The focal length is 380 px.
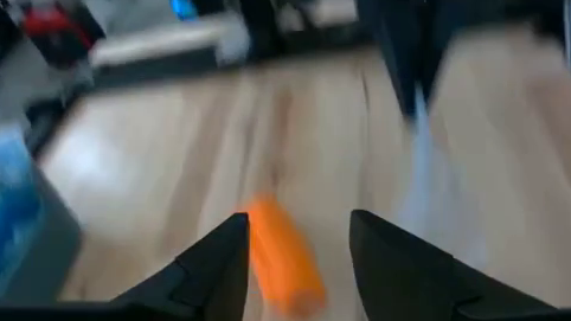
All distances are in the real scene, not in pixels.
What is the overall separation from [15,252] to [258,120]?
1.042 ft

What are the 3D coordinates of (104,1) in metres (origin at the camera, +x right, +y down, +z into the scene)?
(-1.569, -1.379, 3.220)

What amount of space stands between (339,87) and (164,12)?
273.0 centimetres

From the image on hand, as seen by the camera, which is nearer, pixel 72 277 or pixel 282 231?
pixel 282 231

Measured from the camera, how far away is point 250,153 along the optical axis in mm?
476

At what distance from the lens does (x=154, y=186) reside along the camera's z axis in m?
0.477

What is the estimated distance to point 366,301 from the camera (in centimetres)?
9.3

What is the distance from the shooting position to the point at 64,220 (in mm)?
405

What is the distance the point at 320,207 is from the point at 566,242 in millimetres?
206

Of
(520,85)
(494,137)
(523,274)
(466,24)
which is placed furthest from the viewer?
(520,85)

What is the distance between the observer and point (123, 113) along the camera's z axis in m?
0.608

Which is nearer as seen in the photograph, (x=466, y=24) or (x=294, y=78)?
(x=466, y=24)

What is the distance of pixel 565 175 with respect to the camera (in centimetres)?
35.9

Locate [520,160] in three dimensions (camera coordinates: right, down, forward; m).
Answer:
(0.225, 0.000, 0.381)

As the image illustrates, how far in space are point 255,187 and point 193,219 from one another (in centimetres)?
7.8

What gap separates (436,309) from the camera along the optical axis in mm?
64

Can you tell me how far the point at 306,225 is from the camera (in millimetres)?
387

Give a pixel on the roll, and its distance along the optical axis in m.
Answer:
(282,259), 0.320 m
